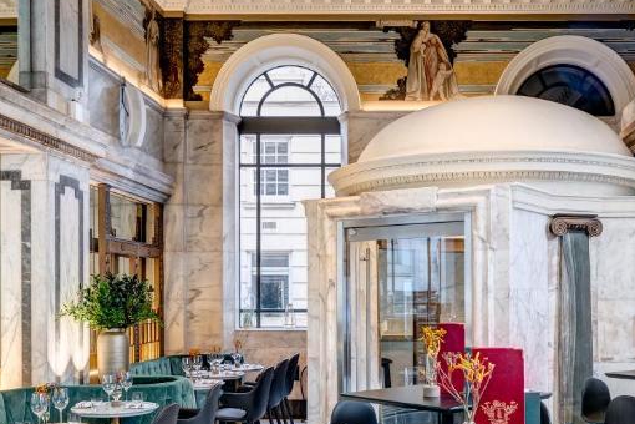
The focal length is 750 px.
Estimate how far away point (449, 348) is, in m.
4.086
